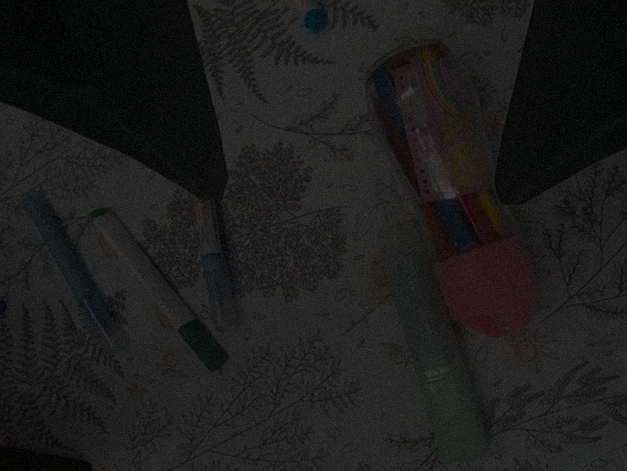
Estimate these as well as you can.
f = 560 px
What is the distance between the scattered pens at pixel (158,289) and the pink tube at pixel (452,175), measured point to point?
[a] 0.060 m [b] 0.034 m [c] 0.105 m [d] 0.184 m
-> [d] 0.184 m
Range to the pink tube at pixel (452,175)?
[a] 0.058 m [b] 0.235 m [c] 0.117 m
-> [b] 0.235 m
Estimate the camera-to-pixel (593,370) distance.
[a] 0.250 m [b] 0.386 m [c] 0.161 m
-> [a] 0.250 m
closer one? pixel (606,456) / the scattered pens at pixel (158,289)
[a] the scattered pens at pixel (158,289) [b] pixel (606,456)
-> [b] pixel (606,456)
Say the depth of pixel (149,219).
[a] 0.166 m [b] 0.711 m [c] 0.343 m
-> [c] 0.343 m
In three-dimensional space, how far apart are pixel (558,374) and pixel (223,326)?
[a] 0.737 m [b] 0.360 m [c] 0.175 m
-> [c] 0.175 m
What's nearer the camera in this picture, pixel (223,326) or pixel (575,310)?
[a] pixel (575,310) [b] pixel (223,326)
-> [a] pixel (575,310)
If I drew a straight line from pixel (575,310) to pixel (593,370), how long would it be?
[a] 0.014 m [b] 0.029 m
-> [b] 0.029 m
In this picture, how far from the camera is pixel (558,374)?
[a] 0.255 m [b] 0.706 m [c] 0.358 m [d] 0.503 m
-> [a] 0.255 m
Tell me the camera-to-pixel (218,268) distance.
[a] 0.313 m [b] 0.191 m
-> [a] 0.313 m
